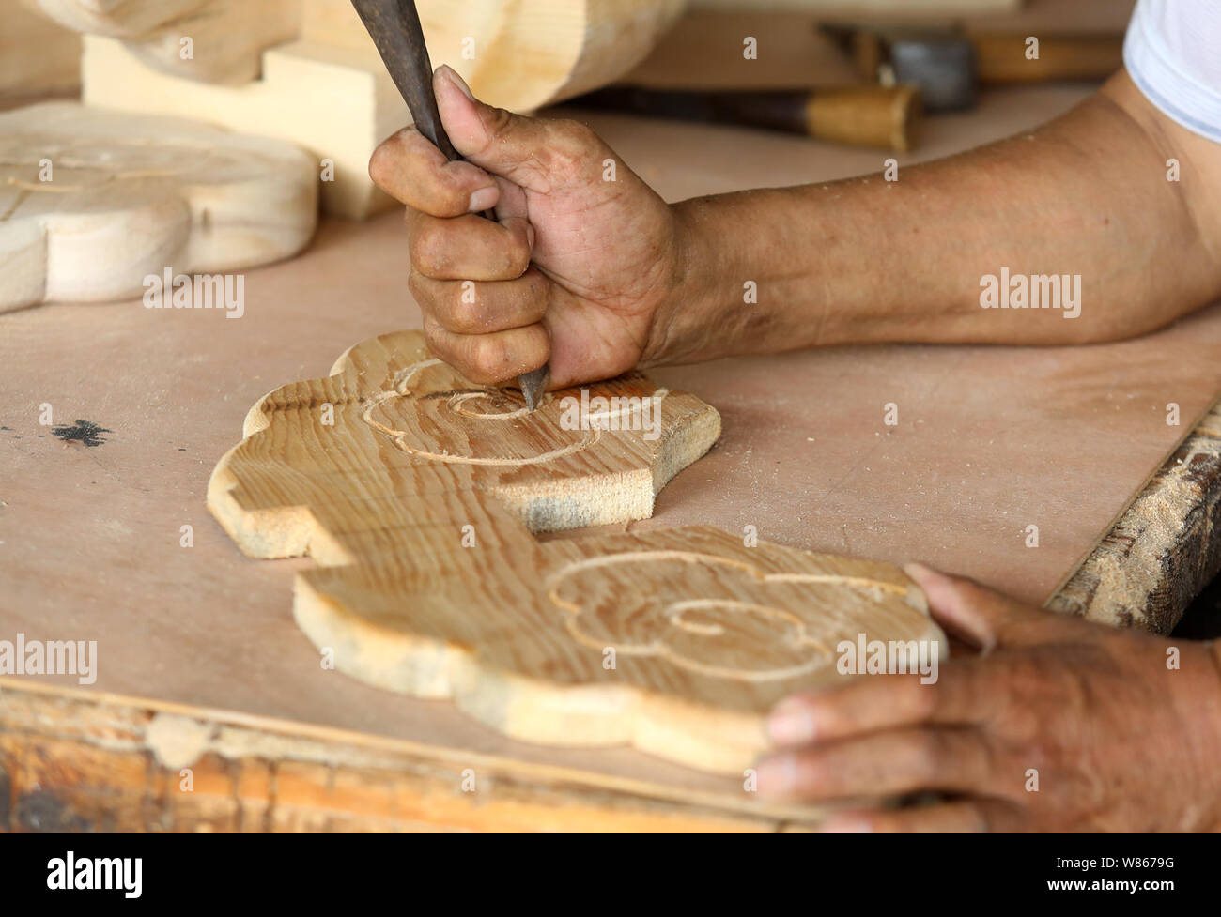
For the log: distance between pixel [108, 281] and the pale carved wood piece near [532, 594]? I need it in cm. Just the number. 36.7
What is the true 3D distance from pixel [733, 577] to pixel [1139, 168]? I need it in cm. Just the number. 39.5
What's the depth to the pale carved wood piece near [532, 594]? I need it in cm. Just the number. 74.3
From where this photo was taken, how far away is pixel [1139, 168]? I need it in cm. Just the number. 103.3
